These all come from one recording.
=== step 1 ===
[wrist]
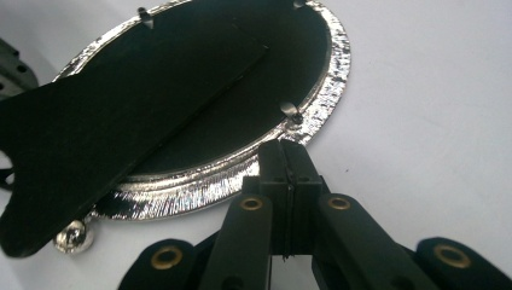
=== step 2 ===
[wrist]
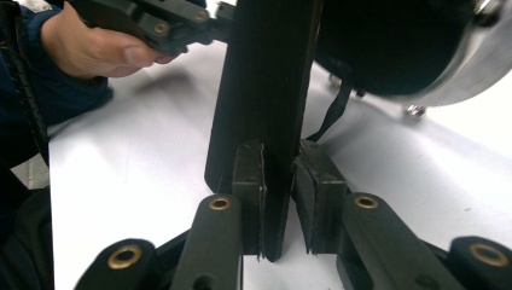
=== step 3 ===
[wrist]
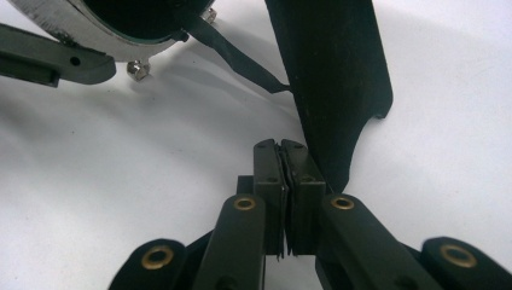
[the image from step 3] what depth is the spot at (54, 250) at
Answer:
That's 10.3 centimetres.
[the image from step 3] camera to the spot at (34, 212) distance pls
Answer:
Its depth is about 11.1 centimetres.
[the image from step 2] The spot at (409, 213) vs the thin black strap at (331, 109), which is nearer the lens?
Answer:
The spot at (409, 213) is in front.
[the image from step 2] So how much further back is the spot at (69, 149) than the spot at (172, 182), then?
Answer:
About 5.6 centimetres further away.
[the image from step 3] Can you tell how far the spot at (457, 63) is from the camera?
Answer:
15.5 centimetres from the camera.
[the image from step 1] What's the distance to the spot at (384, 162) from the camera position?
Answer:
Its depth is about 12.1 centimetres.
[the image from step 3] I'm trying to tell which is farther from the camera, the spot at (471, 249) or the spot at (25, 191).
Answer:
The spot at (25, 191) is further.
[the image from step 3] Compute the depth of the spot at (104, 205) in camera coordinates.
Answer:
Close to 11.2 centimetres.
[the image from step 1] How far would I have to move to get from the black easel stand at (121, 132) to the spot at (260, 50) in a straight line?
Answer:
I'd say 7.8 centimetres.
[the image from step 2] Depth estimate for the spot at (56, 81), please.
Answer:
Depth: 22.3 centimetres.
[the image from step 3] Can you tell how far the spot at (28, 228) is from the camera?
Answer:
About 10.7 centimetres from the camera.
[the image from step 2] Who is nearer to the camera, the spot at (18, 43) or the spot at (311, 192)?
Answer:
The spot at (311, 192) is the nearer one.
